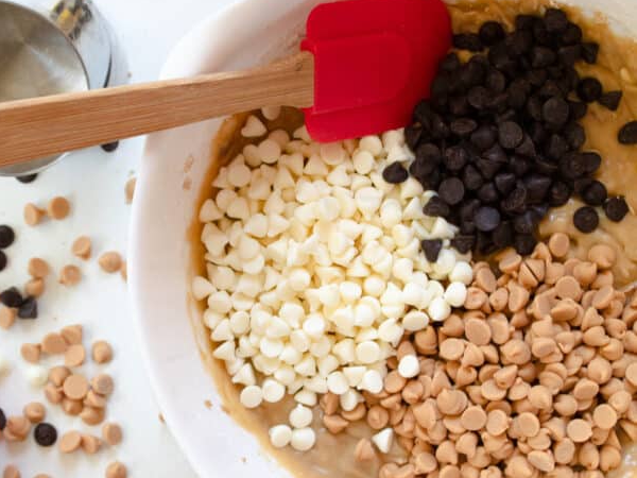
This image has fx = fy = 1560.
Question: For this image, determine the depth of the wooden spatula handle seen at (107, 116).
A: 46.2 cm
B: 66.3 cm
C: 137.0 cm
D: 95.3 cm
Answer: B

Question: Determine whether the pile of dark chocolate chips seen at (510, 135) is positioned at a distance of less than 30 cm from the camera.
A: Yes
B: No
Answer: B

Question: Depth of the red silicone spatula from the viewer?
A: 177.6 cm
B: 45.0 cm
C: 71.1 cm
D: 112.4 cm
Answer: C

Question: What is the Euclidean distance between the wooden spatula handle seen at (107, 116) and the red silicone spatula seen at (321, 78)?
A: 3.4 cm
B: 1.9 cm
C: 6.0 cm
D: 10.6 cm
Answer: D

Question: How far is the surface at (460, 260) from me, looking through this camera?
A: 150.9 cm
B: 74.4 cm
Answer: B

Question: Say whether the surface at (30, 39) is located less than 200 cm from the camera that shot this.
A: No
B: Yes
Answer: B

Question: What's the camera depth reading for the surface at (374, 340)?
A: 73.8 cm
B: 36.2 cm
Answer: A

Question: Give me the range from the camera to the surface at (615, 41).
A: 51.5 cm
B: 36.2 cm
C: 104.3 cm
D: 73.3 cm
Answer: D

